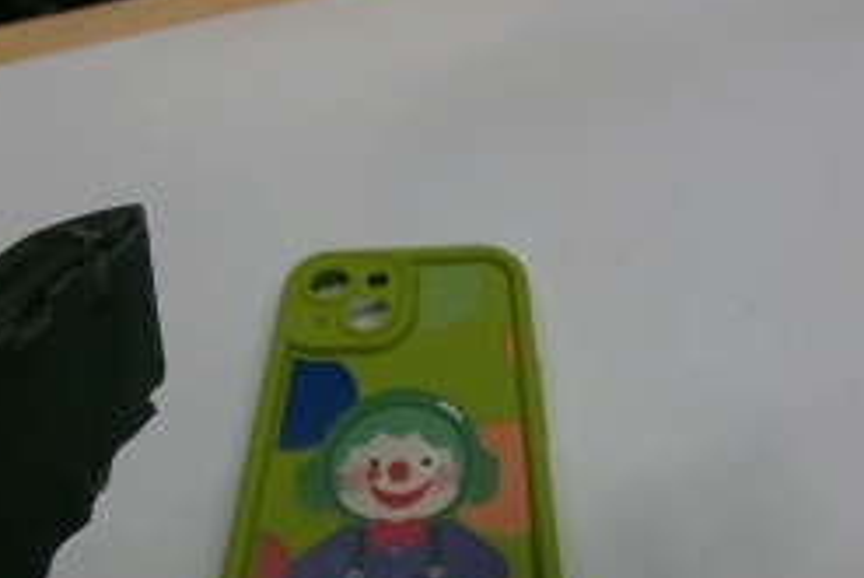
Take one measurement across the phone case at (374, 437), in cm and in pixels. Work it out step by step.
Real span ≈ 7.4 cm
Edge pixels: (253, 437), (543, 437)
Apparent span = 543 - 253 = 290 px
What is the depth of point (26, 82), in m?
0.36
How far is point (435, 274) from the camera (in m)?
0.24
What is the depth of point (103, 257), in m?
0.08
